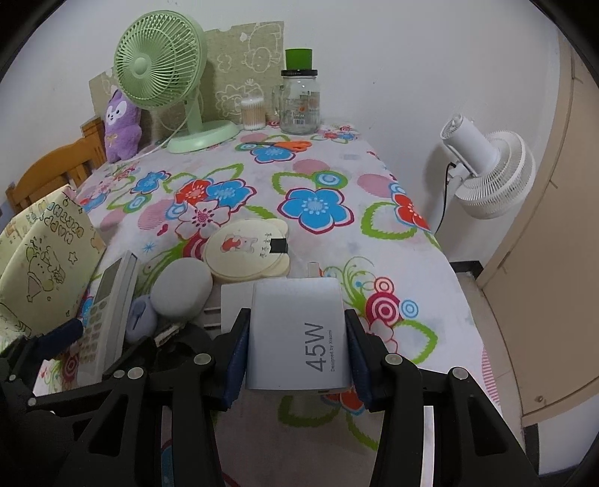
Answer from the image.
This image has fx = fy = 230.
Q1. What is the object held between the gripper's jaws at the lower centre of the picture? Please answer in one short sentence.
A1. It is a white box marked "45W".

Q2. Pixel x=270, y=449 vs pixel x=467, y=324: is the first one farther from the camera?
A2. No.

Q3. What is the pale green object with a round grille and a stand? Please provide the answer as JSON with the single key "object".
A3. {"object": "fan"}

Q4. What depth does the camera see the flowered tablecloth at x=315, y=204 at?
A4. Roughly 248 mm.

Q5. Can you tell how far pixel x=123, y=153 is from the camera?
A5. 419 mm.

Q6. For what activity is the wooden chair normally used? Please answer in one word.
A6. Sitting

